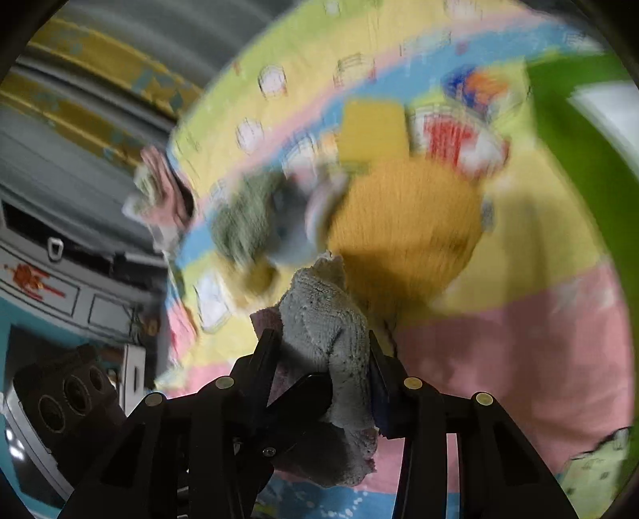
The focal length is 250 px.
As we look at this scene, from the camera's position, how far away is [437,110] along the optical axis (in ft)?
0.691

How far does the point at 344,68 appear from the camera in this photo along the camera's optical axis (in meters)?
0.390

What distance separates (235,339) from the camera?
29.5cm

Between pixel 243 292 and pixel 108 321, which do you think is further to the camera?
pixel 108 321

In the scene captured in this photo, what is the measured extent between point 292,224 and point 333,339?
5.21 inches

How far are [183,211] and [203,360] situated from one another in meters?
0.510

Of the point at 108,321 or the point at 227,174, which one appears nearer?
the point at 227,174

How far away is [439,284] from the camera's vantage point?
147 mm

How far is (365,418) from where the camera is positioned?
84 millimetres

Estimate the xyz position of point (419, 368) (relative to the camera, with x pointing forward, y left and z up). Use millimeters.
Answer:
(138, -65, -69)

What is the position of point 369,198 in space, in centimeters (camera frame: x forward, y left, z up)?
(18.8, -3.9, 4.8)

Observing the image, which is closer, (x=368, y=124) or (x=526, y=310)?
(x=526, y=310)

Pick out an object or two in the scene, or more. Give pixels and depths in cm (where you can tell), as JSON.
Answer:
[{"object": "cloth", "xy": [324, 328], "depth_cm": 9.4}, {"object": "grey cabinet", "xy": [59, 287]}]

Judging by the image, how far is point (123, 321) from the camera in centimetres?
174.0

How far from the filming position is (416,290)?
154mm

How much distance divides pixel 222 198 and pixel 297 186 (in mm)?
398

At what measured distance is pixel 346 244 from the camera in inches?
7.31

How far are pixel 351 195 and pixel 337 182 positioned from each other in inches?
0.69
